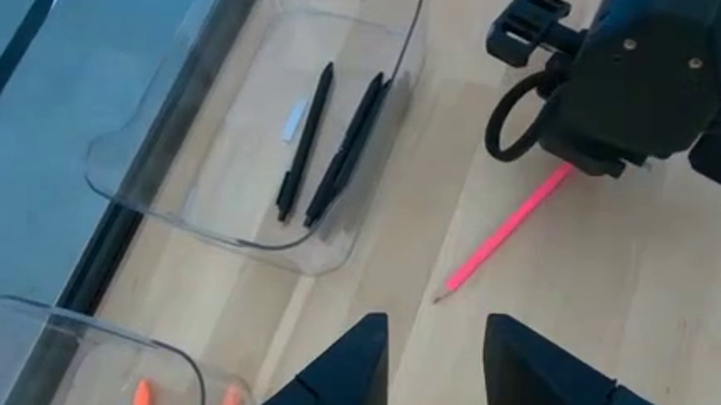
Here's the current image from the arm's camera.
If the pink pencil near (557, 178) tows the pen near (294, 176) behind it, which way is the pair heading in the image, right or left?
right
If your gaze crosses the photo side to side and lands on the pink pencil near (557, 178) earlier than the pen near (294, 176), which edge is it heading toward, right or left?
left
